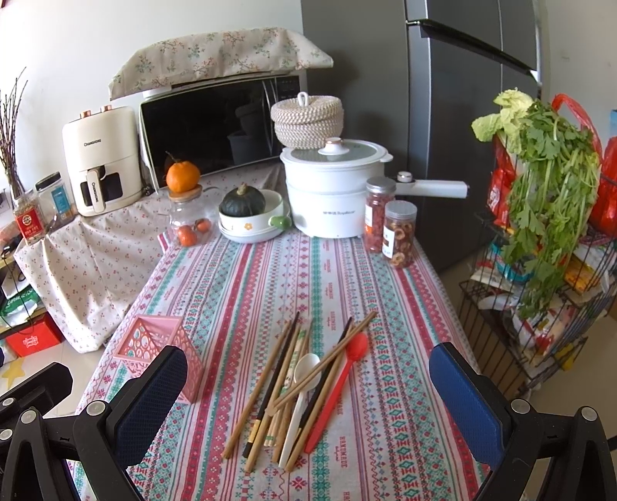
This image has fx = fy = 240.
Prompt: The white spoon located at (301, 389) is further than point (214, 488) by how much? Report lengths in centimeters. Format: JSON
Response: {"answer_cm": 10.4}

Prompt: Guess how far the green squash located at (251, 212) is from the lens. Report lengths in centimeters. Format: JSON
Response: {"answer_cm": 62.4}

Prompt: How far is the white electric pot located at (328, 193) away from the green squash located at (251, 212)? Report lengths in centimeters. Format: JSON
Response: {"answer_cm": 18.1}

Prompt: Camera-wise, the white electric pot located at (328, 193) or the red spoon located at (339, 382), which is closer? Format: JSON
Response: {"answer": "red spoon"}

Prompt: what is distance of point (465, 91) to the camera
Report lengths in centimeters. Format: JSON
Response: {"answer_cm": 63.2}

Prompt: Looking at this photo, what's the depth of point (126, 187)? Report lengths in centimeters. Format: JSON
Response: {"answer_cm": 68.9}

